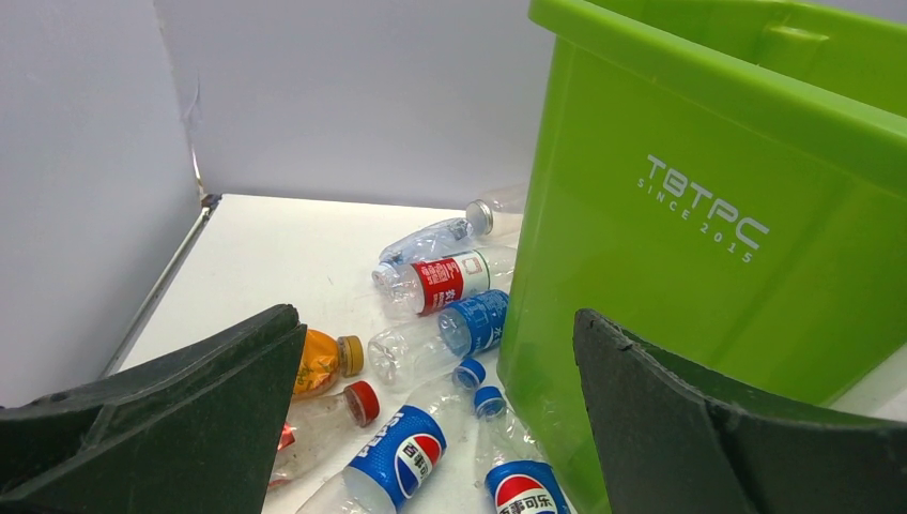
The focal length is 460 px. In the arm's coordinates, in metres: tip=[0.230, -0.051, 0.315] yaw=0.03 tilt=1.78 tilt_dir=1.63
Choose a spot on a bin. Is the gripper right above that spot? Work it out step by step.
Bin: pixel (685, 246)
Where the gripper would land: below the picture
Offset right in the picture ≈ 0.132 m
Offset up in the picture ≈ 0.092 m
Picture right, in the arm's axes = (cos(yaw), sin(yaw)) = (cos(0.03), sin(0.03)) = (1.000, 0.030)
Picture up, in the arm's axes = (-sin(yaw), cos(yaw)) = (-0.030, 1.000)
Move = offset right · picture right + offset up · picture up = 0.132 · (1.000, 0.030) + 0.092 · (-0.030, 1.000) = (0.129, 0.096) m
Target = tip + move = (0.230, -0.051) + (0.129, 0.096) = (0.359, 0.045) m
Distance to move = √(0.129² + 0.096²) = 0.161 m
Lined up (within 0.02 m)? 0.161 ≥ 0.02, so no
